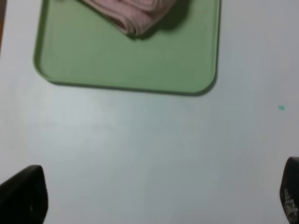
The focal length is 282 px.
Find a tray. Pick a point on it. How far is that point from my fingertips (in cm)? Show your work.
Where the fingertips would meet: at (159, 182), depth ≈ 12.4 cm
Tray: at (125, 60), depth ≈ 40.3 cm
Forward = object depth − fingertip depth = 40.3 − 12.4 = 27.9 cm
Right of the fingertips ≈ -4.0 cm
Down from the fingertips ≈ -10.6 cm
Distance = √(forward² + right² + down²) = √(27.9² + (-4.0)² + (-10.6)²) = 30.1 cm
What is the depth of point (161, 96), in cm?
39.6
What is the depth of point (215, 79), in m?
0.398
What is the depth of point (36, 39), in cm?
41.0
